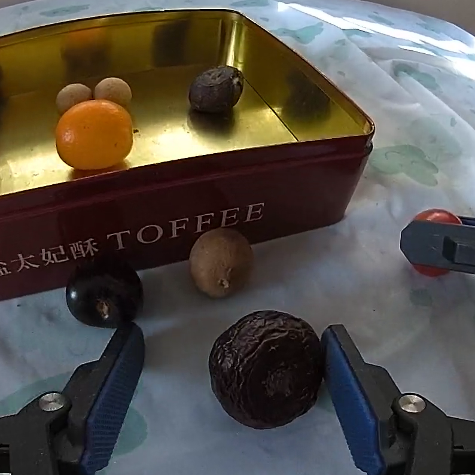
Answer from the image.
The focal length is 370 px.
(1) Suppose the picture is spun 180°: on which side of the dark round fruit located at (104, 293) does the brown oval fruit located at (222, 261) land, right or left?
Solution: Left.
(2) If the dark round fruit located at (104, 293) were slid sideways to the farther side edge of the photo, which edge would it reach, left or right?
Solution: Right.
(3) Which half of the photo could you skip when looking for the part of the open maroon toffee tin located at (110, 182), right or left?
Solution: Right.
